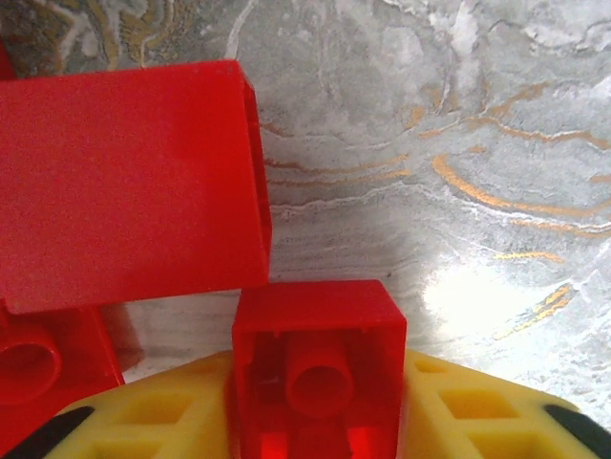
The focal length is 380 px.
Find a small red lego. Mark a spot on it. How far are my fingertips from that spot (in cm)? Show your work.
Where the fingertips would meet: at (315, 371), depth ≈ 9.3 cm
Small red lego: at (320, 320), depth ≈ 7.2 cm
Forward = object depth − fingertip depth = 7.2 − 9.3 = -2.1 cm
Right of the fingertips ≈ 0.1 cm
Down from the fingertips ≈ -1.8 cm
Distance = √(forward² + right² + down²) = √((-2.1)² + 0.1² + (-1.8)²) = 2.8 cm
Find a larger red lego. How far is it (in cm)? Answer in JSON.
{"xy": [129, 183], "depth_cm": 5.1}
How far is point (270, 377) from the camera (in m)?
0.077
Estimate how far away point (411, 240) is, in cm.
8.9
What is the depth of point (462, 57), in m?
0.080
